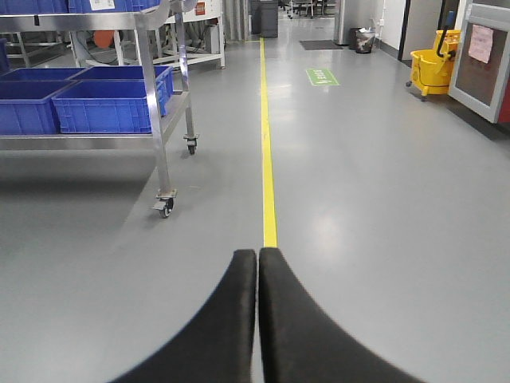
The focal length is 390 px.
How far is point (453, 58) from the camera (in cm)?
310.5
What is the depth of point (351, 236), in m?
1.693
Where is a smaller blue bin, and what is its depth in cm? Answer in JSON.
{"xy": [24, 73], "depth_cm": 226.9}
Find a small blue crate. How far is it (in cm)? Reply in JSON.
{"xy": [92, 107], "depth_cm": 172.9}
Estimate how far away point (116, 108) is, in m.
1.728
